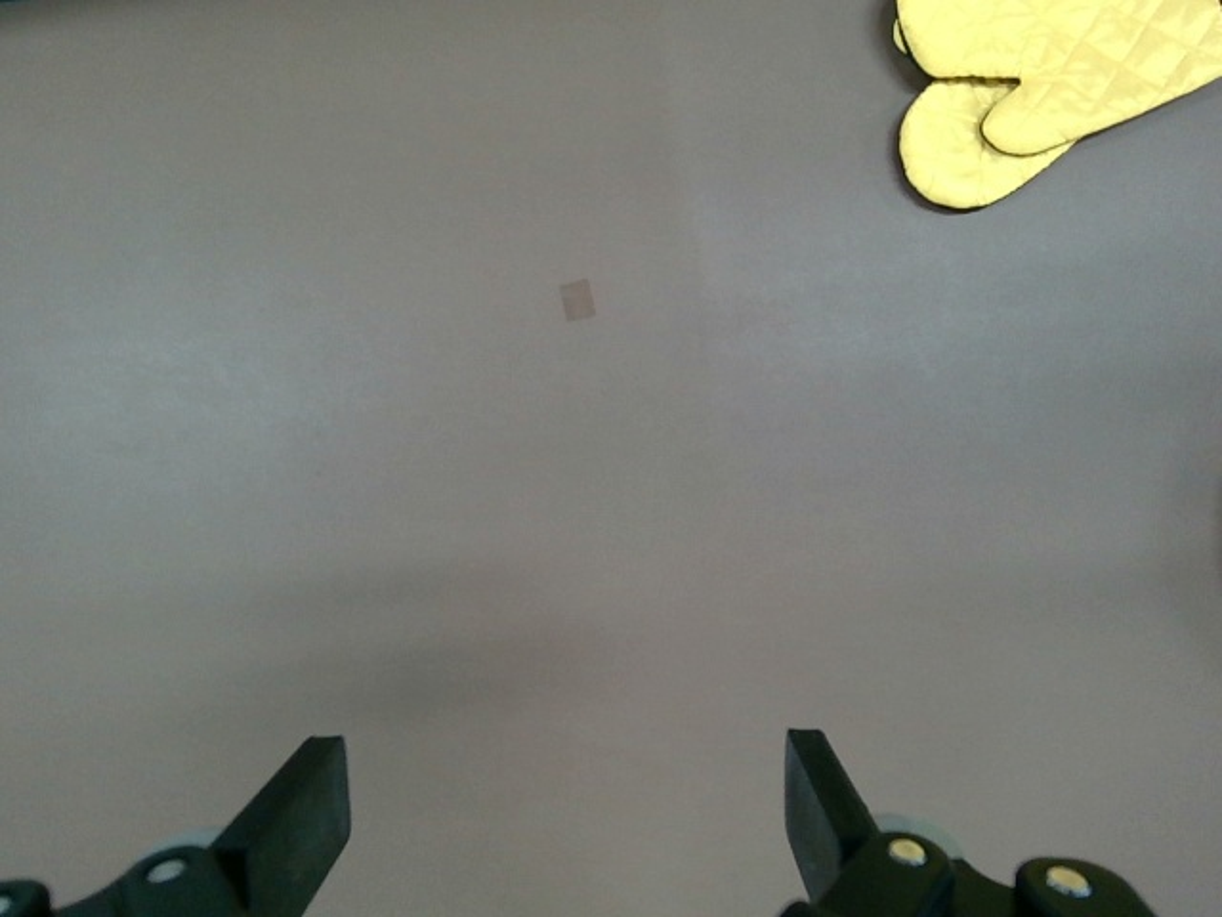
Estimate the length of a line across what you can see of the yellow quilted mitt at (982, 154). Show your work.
Physical size ≈ 10.1 cm
Endpoints: (922, 92), (1015, 188)
Apparent size = √((1015 − 922)² + (188 − 92)²) = 134 px
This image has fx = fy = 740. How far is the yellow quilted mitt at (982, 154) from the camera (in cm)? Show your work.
Distance from the camera = focal length × physical size ÷ apparent size = 740 × 10.1 ÷ 134 = 55.8 cm
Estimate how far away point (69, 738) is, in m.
0.62
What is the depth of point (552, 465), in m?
0.59
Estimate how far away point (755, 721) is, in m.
0.60
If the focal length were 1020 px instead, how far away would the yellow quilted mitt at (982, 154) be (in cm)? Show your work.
Distance from the camera = focal length × physical size ÷ apparent size = 1020 × 10.1 ÷ 134 = 76.9 cm
